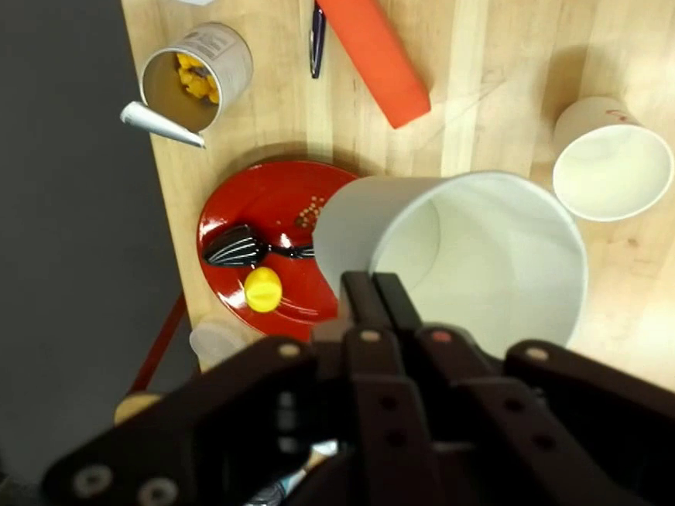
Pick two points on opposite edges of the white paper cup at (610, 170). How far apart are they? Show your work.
Actual size ≈ 9.6 cm
Opposite edges: (556, 123), (651, 205)
Size in pixels = √((651 − 556)² + (205 − 123)²) = 125 px
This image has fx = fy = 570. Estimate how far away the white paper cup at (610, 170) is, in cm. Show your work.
Distance from the camera = focal length × actual size / size in pixels = 570 × 9.6 / 125 = 43.8 cm
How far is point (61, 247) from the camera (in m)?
2.280
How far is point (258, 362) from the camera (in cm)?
11.4
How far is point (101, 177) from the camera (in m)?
2.014
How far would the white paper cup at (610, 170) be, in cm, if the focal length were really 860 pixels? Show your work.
Distance from the camera = focal length × actual size / size in pixels = 860 × 9.6 / 125 = 66.0 cm
